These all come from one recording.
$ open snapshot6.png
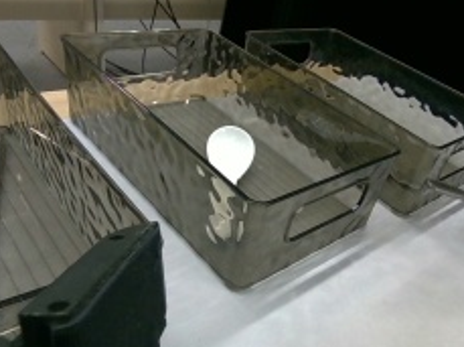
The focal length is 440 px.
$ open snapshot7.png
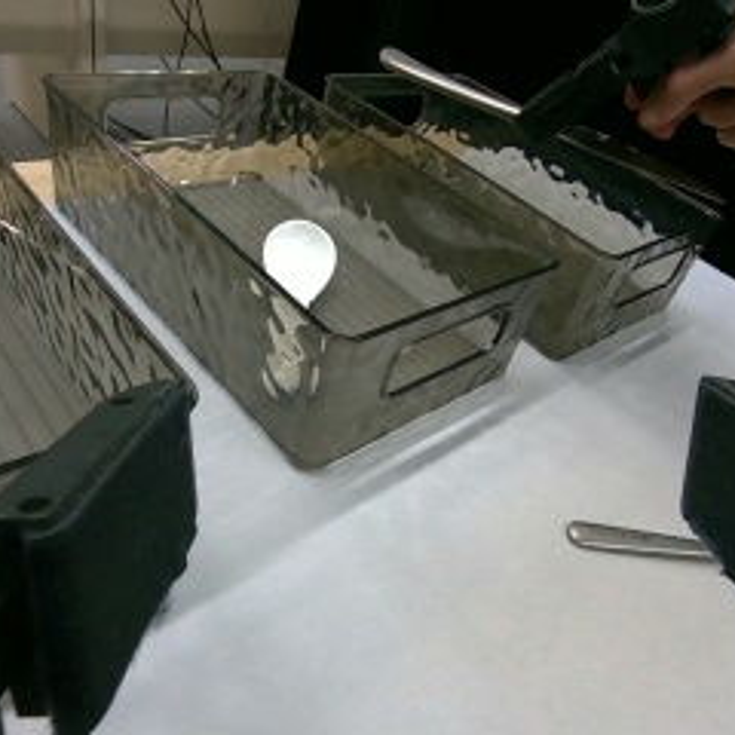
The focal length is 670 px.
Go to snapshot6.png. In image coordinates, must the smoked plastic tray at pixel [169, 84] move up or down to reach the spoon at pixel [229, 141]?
down
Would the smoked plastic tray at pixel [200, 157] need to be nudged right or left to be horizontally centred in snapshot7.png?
right
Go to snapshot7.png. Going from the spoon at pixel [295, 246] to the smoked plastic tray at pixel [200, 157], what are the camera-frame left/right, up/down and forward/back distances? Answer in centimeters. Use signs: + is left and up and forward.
7.5, 7.4, 6.6
